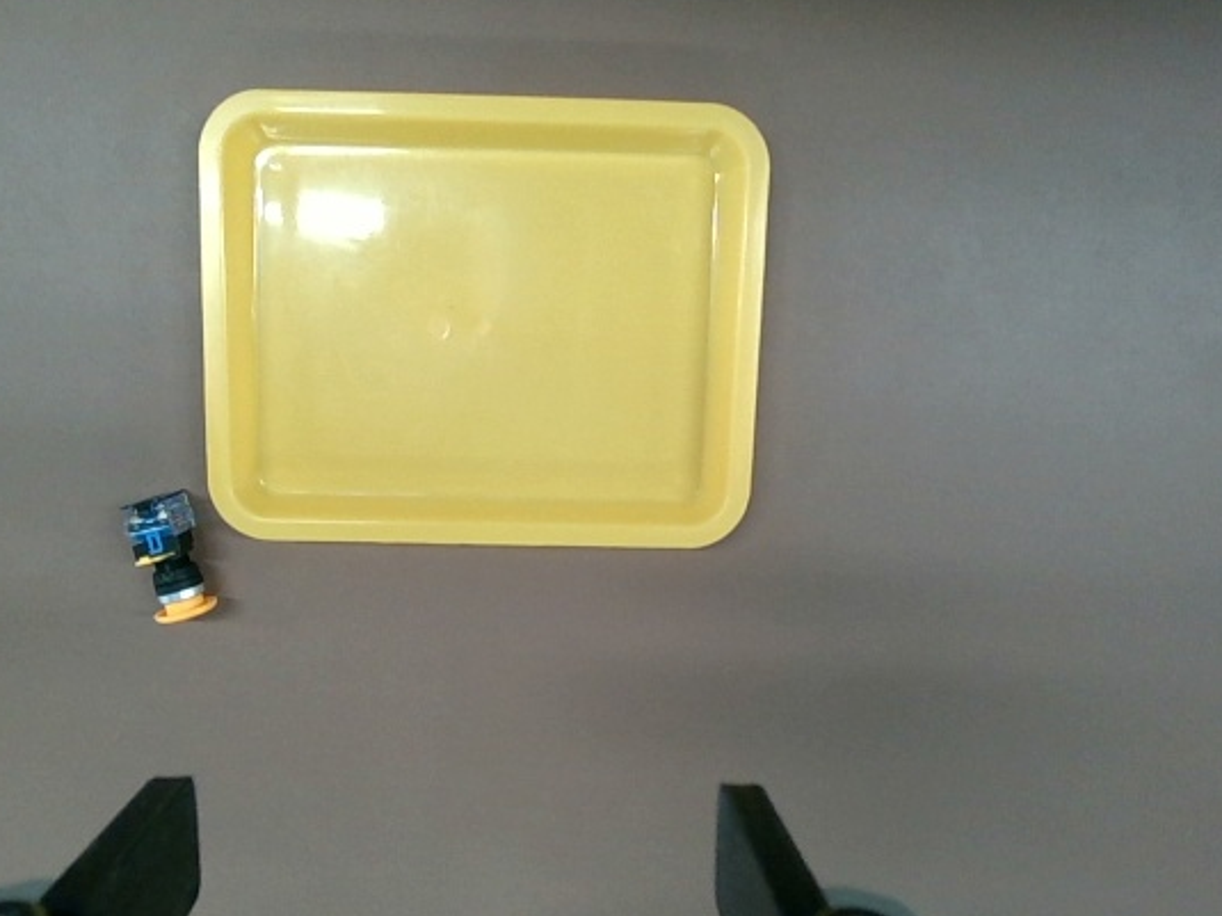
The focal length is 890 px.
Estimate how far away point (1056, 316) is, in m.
0.558
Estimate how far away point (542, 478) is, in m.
0.570
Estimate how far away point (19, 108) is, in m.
0.531
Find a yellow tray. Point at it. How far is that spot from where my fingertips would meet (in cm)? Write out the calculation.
Where the fingertips would meet: at (465, 802), depth: about 16.4 cm
Yellow tray: at (485, 304), depth: about 55.3 cm
Forward = object depth - fingertip depth = 55.3 - 16.4 = 38.9 cm
Right of the fingertips: about -1.3 cm
Down from the fingertips: about -17.0 cm
Distance = sqrt(forward^2 + right^2 + down^2) = sqrt(38.9^2 + (-1.3)^2 + (-17.0)^2) = 42.5 cm
